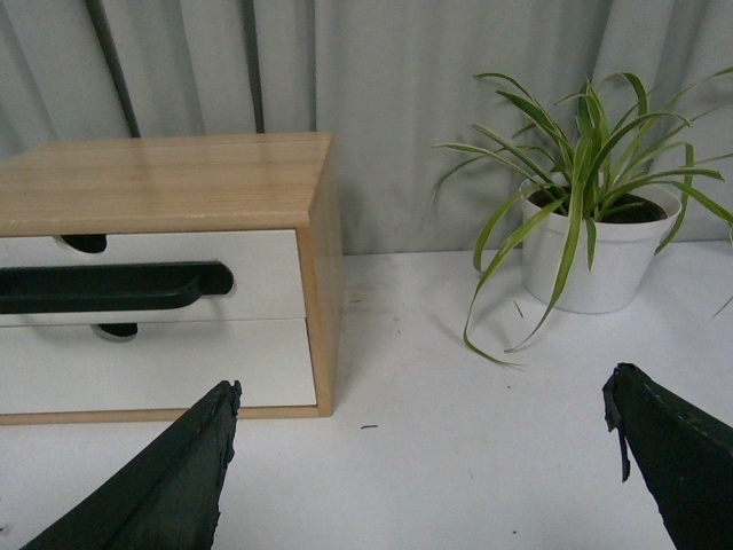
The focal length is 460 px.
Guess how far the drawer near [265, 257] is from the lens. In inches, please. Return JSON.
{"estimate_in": 13.4}

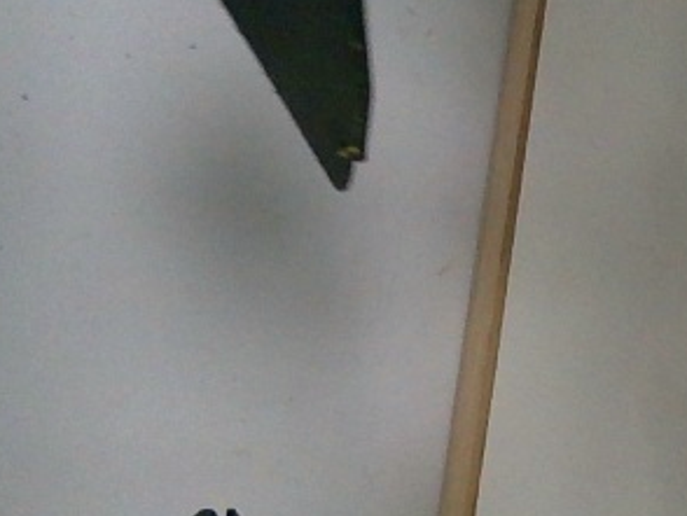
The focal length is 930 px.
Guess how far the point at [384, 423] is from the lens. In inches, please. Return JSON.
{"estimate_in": 8.8}

